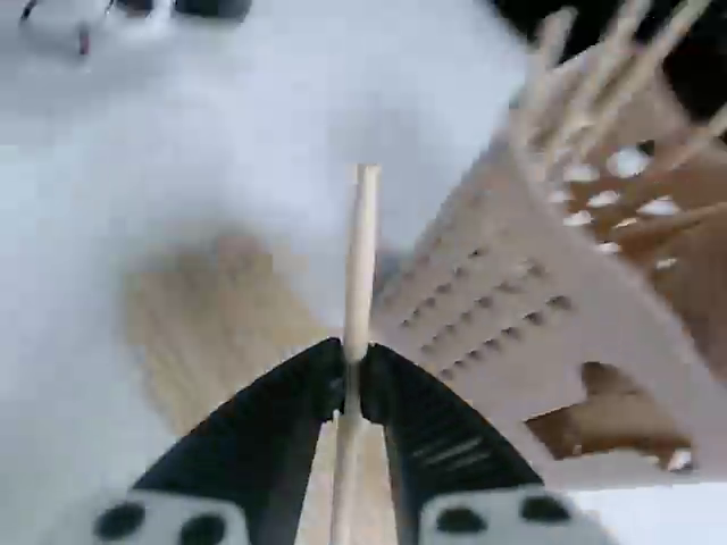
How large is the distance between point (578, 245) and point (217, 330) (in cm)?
17.2

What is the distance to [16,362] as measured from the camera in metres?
0.223

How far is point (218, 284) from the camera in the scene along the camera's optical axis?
261 mm

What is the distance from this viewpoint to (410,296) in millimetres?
250

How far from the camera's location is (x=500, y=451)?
0.310 feet

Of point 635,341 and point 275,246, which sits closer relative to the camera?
point 635,341

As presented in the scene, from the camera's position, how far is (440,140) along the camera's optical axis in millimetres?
338

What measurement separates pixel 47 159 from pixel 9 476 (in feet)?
0.491

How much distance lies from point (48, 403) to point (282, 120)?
0.190m

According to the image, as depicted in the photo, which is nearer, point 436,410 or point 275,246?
point 436,410

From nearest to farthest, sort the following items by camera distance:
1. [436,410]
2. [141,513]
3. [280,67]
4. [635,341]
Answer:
[141,513]
[436,410]
[635,341]
[280,67]

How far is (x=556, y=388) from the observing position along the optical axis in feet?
0.682

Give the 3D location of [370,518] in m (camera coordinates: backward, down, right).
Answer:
(-0.240, 0.115, -0.003)

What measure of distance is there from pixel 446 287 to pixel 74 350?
170mm

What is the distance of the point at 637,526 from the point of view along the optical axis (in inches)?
10.94

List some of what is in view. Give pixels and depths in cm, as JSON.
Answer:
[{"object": "cream perforated plastic basket", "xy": [511, 284], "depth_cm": 19.7}]

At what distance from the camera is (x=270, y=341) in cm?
25.8

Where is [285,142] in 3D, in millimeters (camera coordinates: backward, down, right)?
(-302, -77, -53)
